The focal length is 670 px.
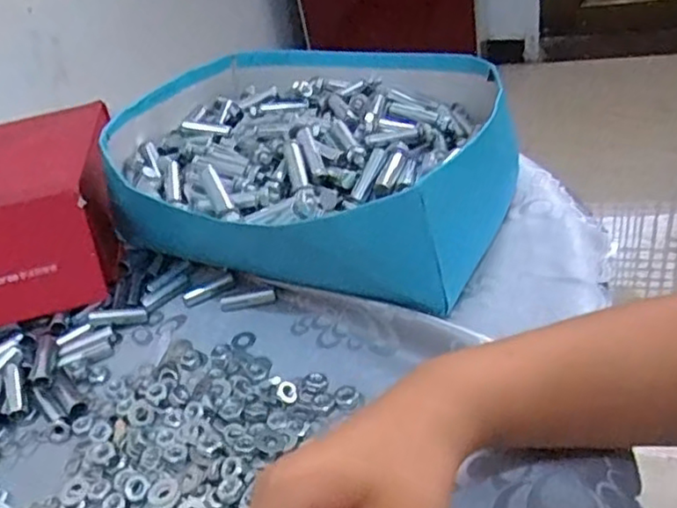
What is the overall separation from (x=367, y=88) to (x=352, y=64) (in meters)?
0.050

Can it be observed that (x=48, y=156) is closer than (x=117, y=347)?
No

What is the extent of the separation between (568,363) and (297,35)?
7.210ft

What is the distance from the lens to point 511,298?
438mm

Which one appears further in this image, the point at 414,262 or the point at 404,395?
the point at 414,262

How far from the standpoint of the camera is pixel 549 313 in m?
0.430

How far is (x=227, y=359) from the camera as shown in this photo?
16.86 inches

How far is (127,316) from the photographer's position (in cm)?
46.9

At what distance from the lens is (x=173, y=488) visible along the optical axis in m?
0.350

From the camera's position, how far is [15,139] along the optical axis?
23.26 inches

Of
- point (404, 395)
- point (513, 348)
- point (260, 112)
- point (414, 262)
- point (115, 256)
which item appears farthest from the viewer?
point (260, 112)

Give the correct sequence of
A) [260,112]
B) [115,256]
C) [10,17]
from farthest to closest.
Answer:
[10,17] > [260,112] > [115,256]

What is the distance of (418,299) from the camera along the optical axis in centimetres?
41.5

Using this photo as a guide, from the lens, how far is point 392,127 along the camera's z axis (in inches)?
19.79

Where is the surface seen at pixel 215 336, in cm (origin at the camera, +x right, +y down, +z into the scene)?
(-8.4, 5.6, 45.6)

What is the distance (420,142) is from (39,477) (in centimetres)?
33.7

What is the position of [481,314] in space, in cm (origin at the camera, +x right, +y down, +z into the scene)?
(9.3, 3.9, 43.5)

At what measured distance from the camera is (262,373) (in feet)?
1.355

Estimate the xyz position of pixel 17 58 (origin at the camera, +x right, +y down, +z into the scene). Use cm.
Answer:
(-54.5, -33.2, 113.1)

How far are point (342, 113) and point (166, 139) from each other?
0.501 feet

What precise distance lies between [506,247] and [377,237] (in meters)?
0.127

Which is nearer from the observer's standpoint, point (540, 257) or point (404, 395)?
point (404, 395)

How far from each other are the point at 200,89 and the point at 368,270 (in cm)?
28.5
